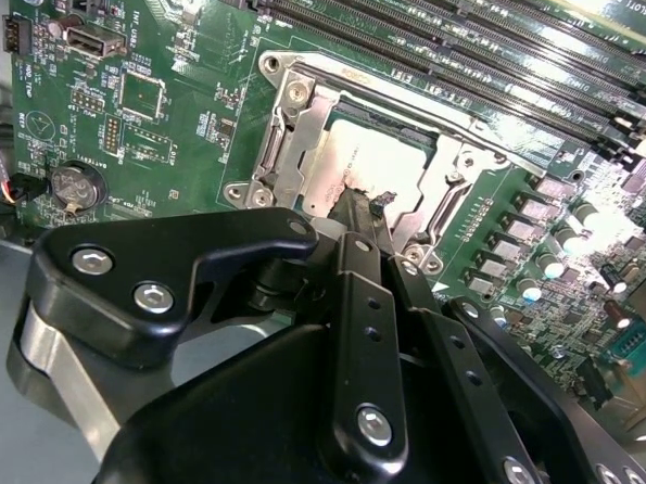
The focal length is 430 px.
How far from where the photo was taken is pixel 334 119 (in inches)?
6.30

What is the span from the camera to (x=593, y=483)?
77 millimetres

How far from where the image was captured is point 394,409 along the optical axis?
69 mm

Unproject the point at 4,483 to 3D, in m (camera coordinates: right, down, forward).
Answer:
(-0.097, 0.074, 0.130)

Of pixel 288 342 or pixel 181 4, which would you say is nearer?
pixel 288 342

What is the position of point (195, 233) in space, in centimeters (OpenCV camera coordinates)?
(-2.7, -0.2, 9.3)

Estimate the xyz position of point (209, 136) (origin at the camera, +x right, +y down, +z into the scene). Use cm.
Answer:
(-4.6, -4.3, 17.4)

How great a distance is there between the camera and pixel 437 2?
14.0 centimetres

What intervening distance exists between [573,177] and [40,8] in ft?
0.692

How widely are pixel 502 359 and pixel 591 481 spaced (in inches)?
1.20

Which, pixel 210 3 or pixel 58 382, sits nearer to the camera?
pixel 58 382

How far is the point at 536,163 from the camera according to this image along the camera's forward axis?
0.167 meters

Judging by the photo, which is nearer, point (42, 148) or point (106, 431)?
point (106, 431)

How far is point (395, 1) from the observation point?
140mm

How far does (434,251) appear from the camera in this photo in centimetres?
19.2

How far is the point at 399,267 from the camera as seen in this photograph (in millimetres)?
127

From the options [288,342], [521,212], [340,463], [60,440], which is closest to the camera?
[340,463]

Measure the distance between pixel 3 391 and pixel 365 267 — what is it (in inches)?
5.44

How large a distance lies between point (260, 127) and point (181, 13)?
0.047 m

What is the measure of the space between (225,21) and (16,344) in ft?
0.404

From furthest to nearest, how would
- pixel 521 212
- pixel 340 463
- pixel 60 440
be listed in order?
pixel 521 212, pixel 60 440, pixel 340 463

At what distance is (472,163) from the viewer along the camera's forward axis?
0.165m

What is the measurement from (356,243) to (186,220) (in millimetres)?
51
